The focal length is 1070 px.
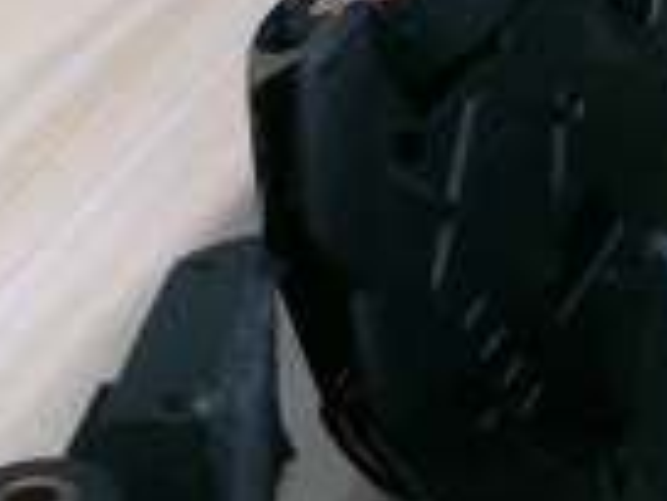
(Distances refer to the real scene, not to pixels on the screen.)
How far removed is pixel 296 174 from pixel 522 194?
21mm

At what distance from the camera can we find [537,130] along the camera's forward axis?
93 mm

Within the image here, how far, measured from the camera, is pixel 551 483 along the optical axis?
0.093 meters

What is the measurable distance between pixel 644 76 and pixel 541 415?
0.035 metres

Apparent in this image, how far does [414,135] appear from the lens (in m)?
0.087

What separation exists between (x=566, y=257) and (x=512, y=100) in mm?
15

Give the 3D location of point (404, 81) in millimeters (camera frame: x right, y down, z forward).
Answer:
(6, -14, 86)

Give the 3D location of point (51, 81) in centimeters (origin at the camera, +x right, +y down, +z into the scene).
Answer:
(-4.5, -2.7, 17.1)

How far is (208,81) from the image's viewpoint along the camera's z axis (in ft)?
0.571

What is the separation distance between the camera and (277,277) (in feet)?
0.294

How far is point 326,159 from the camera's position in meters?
0.082

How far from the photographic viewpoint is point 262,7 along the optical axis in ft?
0.612

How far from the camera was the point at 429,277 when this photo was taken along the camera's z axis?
0.282 ft

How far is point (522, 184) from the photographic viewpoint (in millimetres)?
92

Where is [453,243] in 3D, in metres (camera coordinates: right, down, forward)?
(0.010, -0.001, 0.087)
